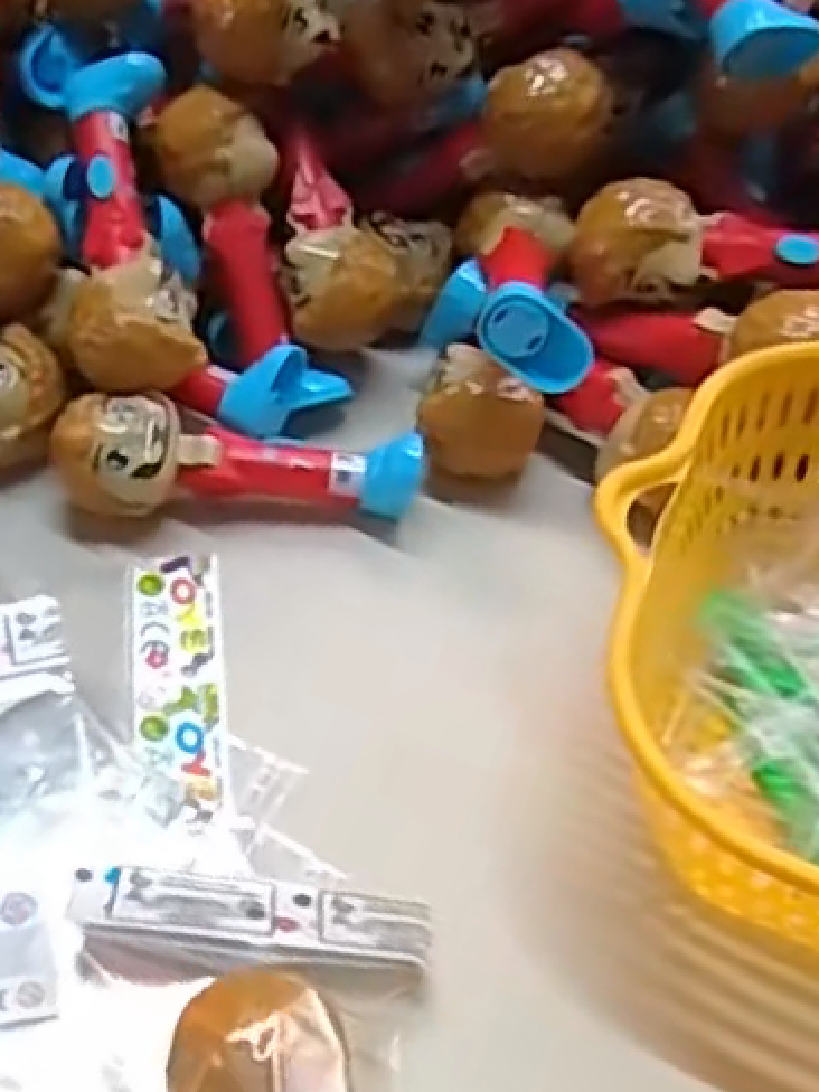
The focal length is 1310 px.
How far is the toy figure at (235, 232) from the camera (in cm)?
48.2
